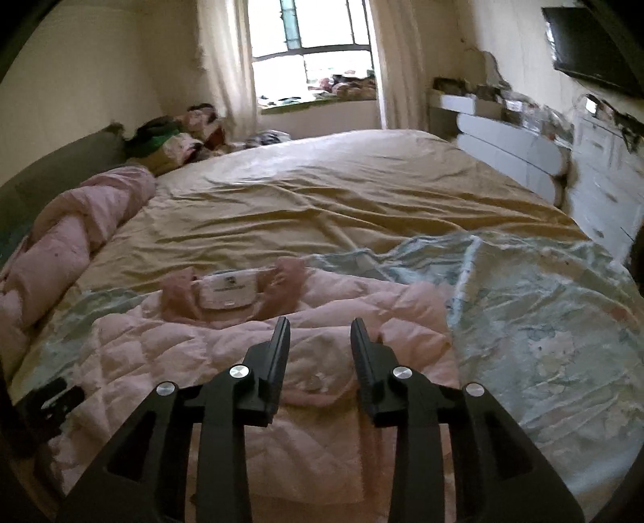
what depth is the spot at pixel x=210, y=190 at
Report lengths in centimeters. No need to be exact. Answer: About 84 centimeters from the camera.
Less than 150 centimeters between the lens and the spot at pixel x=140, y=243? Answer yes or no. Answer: Yes
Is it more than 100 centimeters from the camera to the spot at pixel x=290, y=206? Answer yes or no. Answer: No
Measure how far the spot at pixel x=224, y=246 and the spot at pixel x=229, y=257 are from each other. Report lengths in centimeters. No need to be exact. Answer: 5 centimeters or so.
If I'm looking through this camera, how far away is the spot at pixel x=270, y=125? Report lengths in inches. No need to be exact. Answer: It's roughly 88 inches from the lens.
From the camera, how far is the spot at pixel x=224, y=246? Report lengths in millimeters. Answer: Estimated at 496 millimeters.
